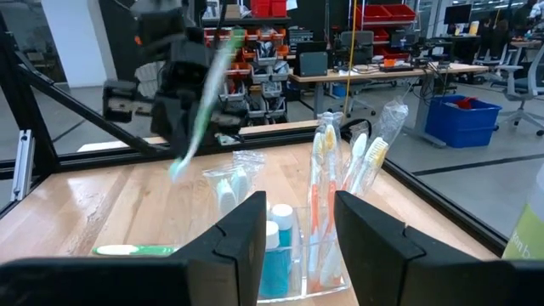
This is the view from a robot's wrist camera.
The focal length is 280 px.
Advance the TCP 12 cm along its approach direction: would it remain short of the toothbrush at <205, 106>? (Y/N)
Y
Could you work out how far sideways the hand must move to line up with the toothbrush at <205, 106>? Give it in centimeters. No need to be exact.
The sideways correction needed to align the end effector with the toothbrush at <205, 106> is 10 cm to the left.
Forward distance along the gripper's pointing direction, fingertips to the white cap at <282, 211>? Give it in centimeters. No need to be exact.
In the gripper's forward direction, the gap from the tips to the white cap at <282, 211> measures 17 cm.
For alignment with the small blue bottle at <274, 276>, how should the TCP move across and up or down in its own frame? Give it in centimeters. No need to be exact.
The sideways and vertical offset from the gripper's axis to the small blue bottle at <274, 276> is 1 cm to the left and 17 cm down.
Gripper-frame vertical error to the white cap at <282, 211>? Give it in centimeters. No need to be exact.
In the end effector's frame, the vertical correction needed to align with the white cap at <282, 211> is 11 cm down.
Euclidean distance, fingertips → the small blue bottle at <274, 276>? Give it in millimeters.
Measured at the fingertips, my distance to the small blue bottle at <274, 276> is 218 mm.
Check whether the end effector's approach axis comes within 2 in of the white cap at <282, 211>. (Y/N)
N
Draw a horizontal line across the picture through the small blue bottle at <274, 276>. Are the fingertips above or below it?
The fingertips appear above the small blue bottle at <274, 276> in the picture.
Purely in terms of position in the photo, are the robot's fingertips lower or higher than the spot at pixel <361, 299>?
In the photo, the robot's fingertips appear higher than the spot at pixel <361, 299>.
